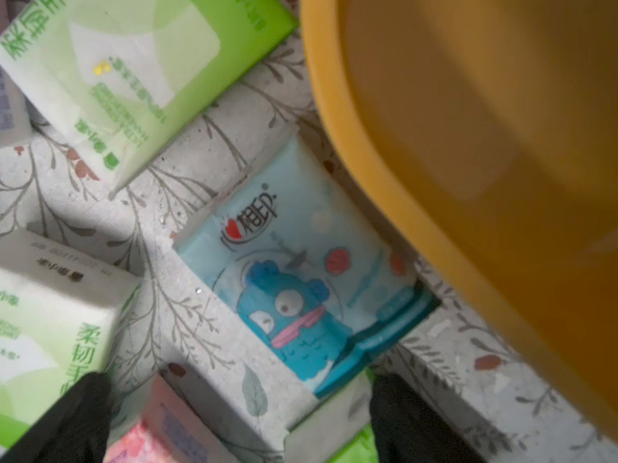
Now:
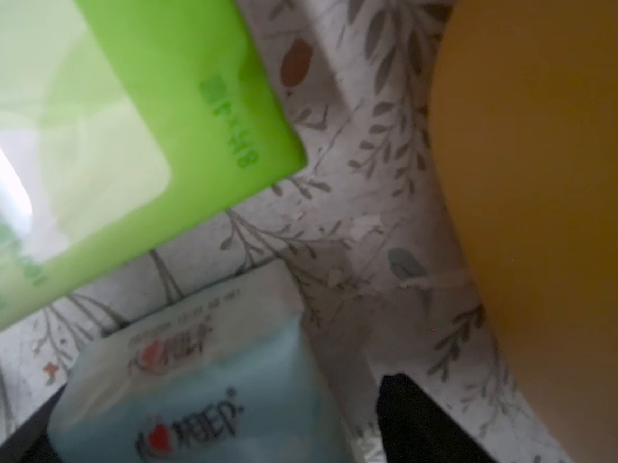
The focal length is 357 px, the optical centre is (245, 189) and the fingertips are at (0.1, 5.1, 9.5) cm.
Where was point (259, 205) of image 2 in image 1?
[290, 89]
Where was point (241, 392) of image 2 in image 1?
[271, 185]
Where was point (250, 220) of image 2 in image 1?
[285, 102]
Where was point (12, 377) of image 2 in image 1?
[151, 244]
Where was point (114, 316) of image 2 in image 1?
[208, 190]
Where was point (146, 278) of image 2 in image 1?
[224, 157]
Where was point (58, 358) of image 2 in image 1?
[177, 227]
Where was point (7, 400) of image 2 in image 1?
[150, 263]
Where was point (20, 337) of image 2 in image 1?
[153, 214]
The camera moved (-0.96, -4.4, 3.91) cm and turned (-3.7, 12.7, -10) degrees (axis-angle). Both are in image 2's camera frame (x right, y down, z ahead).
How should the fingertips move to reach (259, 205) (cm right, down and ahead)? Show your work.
In image 1: (290, 89)
Lens distortion: small, but non-square pixels can throw off triangulation
Depth by eye ≈ 8.6 cm
Right of the camera = (x − centre x) × depth / focal length = (259 − 245) × 8.6 / 357 = 0.3 cm
Down from the camera = (y − centre y) × depth / focal length = (205 − 189) × 8.6 / 357 = 0.4 cm
From the fingertips = (right, down, depth) − fingertips = (0.3, 0.4, 8.6) − (0.1, 5.1, 9.5) = (0.2, -4.7, -0.9) cm
Between the fingers? no
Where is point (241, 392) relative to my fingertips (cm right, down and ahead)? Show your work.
In image 1: (271, 185)
Lens distortion: small
Corrected for the turn = (271, 185) rotated by (3.7, -12.7, 10) degrees = (194, 159)
Disparity in y = 159 − 392 = -233 px
Pixels from centre = 159 − 189 = -30 px
Depth = (focal length × move down − pixels from centre × move ahead) / disparity = (357 × (-4.4) − (-30) × 3.91) / (-233) = (-1570.8 − (-117.3)) / (-233) = -1453.5 / (-233) = 6.2 cm
Right of the camera ≈ -0.1 cm
Down from the camera ≈ 3.3 cm
From the fingertips = (right, down, depth) − fingertips = (-0.1, 3.3, 6.2) − (0.1, 5.1, 9.5) = (-0.2, -1.8, -3.3) cm
Between the fingers? no
